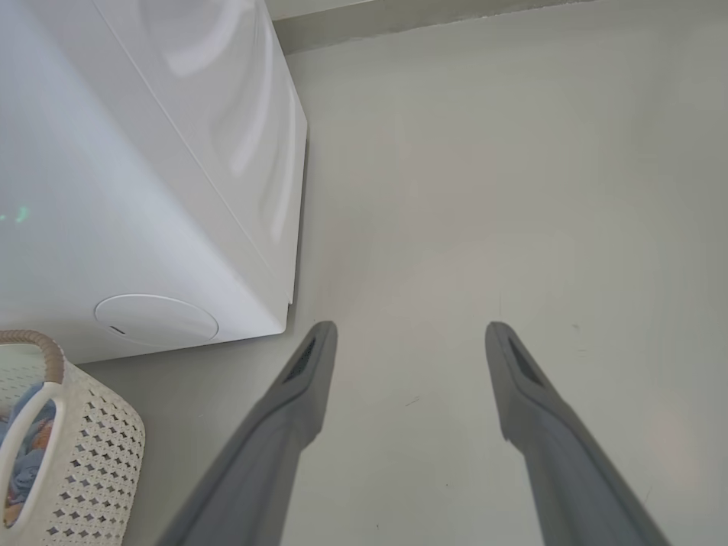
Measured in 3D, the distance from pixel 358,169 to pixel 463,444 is 40.0 centimeters.
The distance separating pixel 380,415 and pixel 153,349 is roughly 25.8 centimeters.
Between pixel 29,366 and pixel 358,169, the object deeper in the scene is pixel 358,169.
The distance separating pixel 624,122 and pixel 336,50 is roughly 58.4 centimeters.
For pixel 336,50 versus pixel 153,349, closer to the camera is pixel 153,349.
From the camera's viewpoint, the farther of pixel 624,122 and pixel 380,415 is pixel 624,122.
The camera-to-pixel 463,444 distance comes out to 32.5 centimeters.
